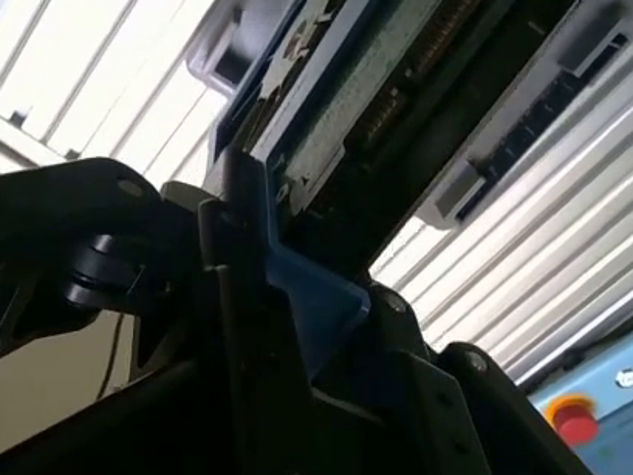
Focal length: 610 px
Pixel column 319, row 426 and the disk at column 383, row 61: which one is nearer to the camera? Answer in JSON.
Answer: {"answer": "pixel column 319, row 426"}
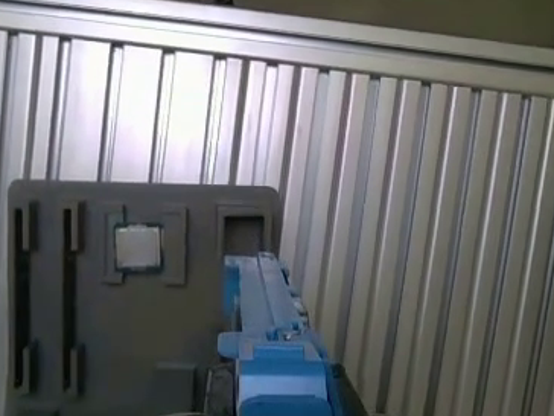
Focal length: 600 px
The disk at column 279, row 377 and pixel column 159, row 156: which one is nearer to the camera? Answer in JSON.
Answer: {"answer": "disk at column 279, row 377"}
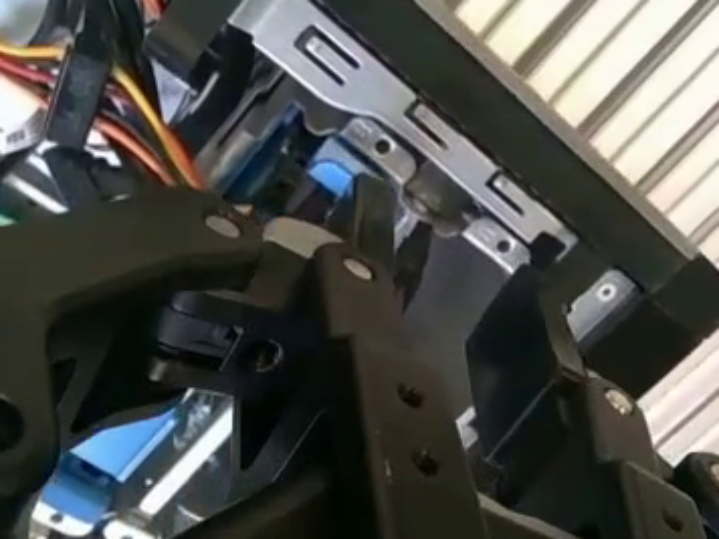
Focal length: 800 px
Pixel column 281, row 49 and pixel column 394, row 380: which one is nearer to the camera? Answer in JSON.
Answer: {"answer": "pixel column 394, row 380"}
